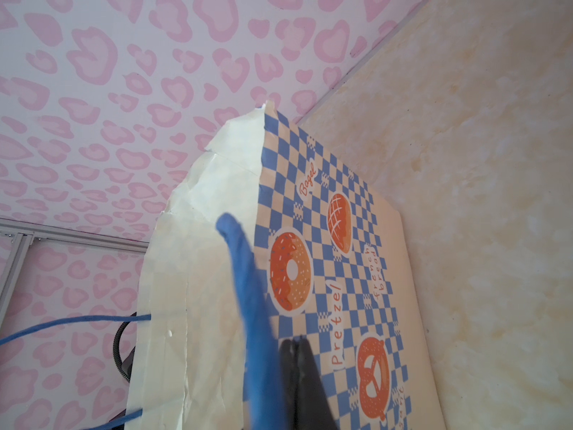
Q1. Which object, the spot at (x=107, y=388) or the spot at (x=555, y=148), has more distance to the camera?
A1. the spot at (x=107, y=388)

Q2. Estimate how far from the lens the spot at (x=338, y=247) is. Spell it out.
A2. nineteen centimetres

Q3. For this image, determine the depth of the spot at (x=328, y=134). Spell it out.
A3. fifty centimetres

Q4. If I'm looking through this camera, how far away is the spot at (x=300, y=97)? Spell it out.
A4. fifty-five centimetres

